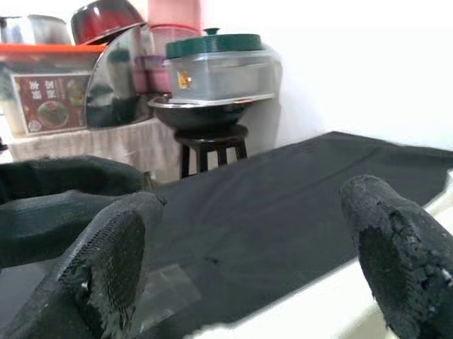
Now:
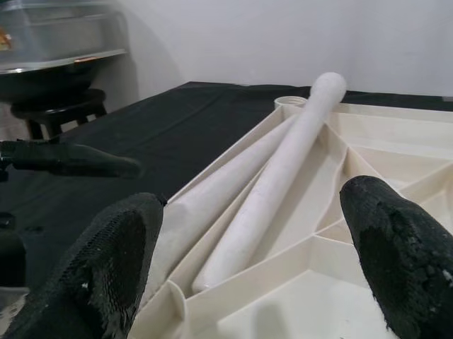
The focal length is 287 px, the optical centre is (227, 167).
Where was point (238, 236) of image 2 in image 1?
out of view
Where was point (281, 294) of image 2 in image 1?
out of view
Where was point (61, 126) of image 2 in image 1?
[208, 153]
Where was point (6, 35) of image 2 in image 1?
[188, 78]
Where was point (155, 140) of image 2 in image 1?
[309, 192]
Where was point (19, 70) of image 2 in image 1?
[189, 106]
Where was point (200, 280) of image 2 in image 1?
out of view
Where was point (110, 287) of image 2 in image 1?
on the gripper
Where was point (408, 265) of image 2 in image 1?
on the gripper
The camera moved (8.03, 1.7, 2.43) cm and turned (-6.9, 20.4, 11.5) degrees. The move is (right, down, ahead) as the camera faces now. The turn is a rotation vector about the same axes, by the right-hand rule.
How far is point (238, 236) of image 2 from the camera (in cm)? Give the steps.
Same point in image 1: out of view, so can't triangulate
Estimated depth ~ 20.3 cm
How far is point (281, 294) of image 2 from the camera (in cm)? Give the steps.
Same point in image 1: out of view, so can't triangulate
Estimated depth ~ 19.1 cm
